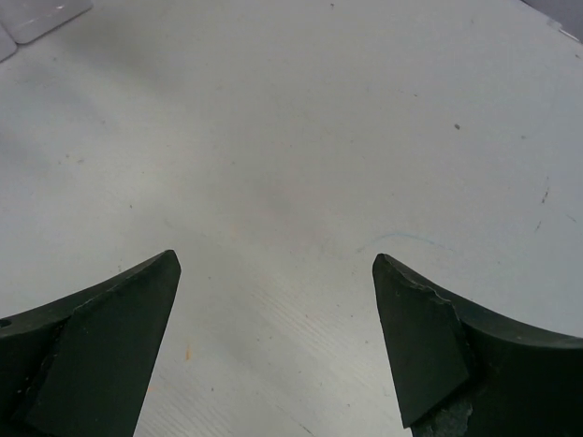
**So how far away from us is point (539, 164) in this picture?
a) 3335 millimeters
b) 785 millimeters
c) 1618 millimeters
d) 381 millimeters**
d) 381 millimeters

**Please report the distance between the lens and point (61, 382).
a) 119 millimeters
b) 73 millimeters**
b) 73 millimeters

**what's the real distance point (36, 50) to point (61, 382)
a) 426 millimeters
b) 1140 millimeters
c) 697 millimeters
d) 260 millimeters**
a) 426 millimeters

